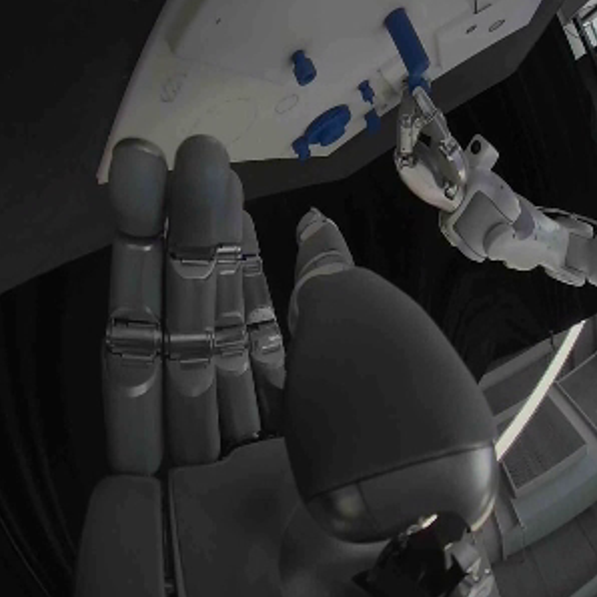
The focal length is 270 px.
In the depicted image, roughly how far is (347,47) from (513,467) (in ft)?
7.927

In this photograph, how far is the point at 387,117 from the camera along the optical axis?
0.427m

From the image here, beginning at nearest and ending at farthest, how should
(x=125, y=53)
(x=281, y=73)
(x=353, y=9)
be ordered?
(x=125, y=53)
(x=353, y=9)
(x=281, y=73)

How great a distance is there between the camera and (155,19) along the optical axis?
0.285 feet

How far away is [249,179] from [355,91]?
180 mm

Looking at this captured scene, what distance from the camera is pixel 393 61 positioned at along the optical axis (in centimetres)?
21.9

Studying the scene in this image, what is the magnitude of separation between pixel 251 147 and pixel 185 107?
122 millimetres

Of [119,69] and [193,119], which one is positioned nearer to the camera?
[119,69]

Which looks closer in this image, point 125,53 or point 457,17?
point 125,53

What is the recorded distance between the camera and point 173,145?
179 mm

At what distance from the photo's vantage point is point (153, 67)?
0.104m

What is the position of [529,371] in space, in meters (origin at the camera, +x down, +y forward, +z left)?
(0.565, 1.853, -2.070)

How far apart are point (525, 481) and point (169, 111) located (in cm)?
244.4

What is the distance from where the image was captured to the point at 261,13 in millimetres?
94

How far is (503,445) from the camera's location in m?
1.135

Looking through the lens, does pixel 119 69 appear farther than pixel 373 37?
No

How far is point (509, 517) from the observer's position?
55.07 inches

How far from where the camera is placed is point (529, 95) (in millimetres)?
947

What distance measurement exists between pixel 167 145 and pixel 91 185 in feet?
0.215

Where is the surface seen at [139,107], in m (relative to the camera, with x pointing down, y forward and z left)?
(-0.086, 0.123, 0.092)

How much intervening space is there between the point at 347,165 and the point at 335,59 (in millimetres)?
541

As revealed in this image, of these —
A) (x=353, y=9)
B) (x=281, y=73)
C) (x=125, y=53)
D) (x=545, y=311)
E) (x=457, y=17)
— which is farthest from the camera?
(x=545, y=311)

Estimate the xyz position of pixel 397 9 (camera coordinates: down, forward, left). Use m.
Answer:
(-0.150, 0.127, -0.064)
